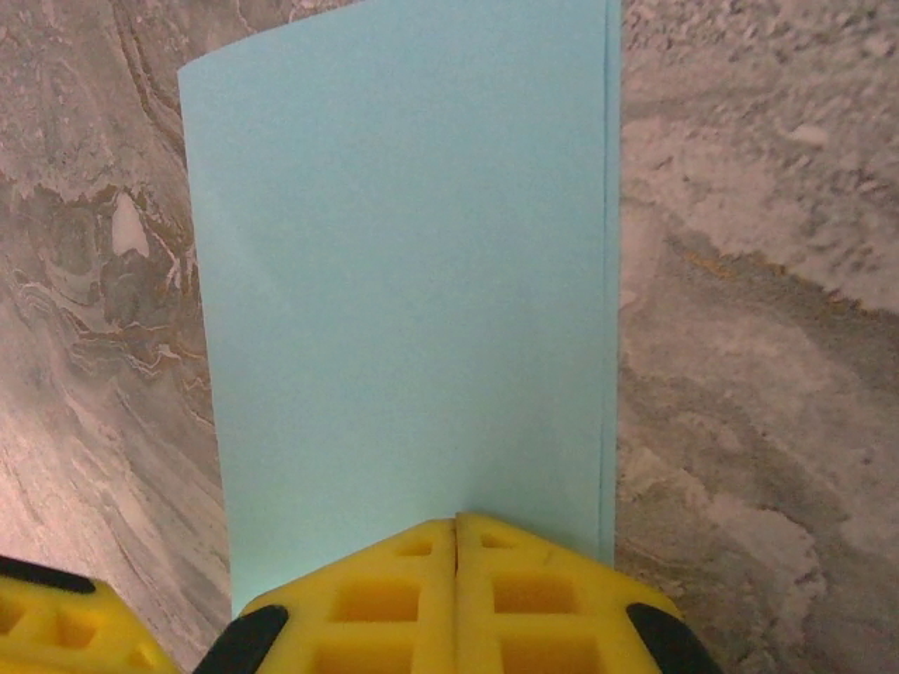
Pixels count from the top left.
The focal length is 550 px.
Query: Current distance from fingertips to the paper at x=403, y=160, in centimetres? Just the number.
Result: 6.6
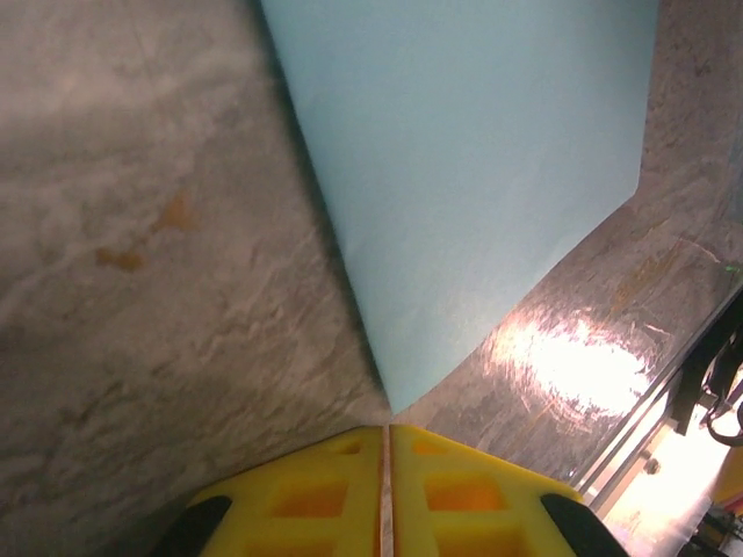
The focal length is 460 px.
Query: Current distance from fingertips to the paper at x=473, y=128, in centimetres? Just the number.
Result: 6.5
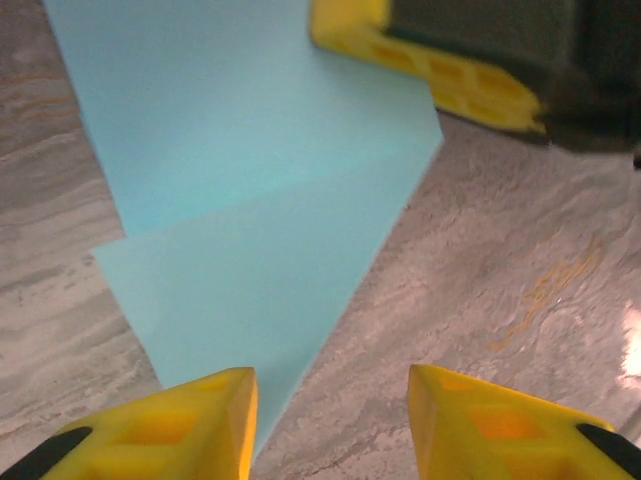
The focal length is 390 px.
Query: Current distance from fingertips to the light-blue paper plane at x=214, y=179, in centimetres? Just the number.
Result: 7.2
